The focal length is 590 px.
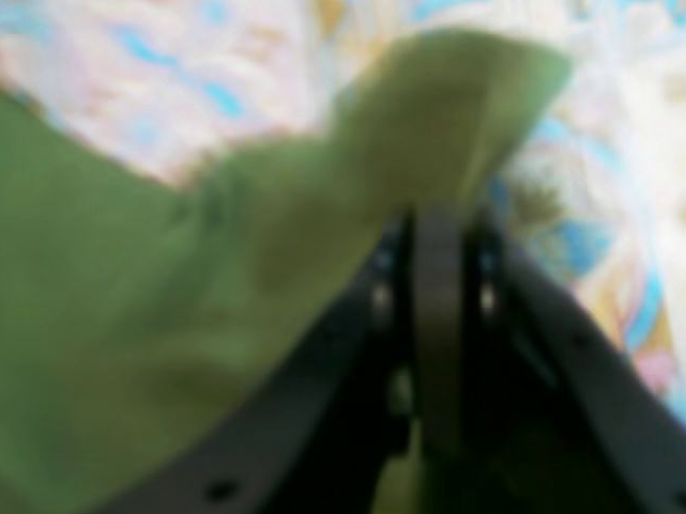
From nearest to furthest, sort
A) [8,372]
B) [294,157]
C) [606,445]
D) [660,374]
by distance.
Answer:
[606,445] < [660,374] < [294,157] < [8,372]

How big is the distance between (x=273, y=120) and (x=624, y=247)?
11.4cm

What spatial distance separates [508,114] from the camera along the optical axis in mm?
158

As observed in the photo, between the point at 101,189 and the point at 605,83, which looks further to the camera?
the point at 101,189

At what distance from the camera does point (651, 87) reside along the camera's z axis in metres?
0.148

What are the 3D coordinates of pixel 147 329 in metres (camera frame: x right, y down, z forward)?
(-0.057, 0.022, 0.190)

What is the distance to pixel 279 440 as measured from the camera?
0.218 ft

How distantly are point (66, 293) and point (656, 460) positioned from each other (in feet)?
0.621

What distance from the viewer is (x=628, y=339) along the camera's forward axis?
0.146m

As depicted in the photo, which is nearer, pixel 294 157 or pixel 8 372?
pixel 294 157

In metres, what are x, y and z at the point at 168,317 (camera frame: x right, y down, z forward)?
(-0.050, 0.019, 0.187)

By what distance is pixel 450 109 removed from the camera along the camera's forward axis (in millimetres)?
158

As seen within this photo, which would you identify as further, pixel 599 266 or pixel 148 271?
pixel 148 271

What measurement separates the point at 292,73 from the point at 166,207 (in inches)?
2.25

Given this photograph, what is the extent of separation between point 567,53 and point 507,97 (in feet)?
0.071

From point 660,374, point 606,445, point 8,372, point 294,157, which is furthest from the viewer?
point 8,372

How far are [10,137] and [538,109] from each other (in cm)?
17.2

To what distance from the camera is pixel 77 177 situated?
0.207 metres

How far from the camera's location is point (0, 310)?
0.700 feet

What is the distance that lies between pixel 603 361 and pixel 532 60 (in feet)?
0.376

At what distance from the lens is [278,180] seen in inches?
6.86

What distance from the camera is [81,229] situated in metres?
0.204

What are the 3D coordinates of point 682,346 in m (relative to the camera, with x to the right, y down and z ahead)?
(0.089, 0.024, 0.140)
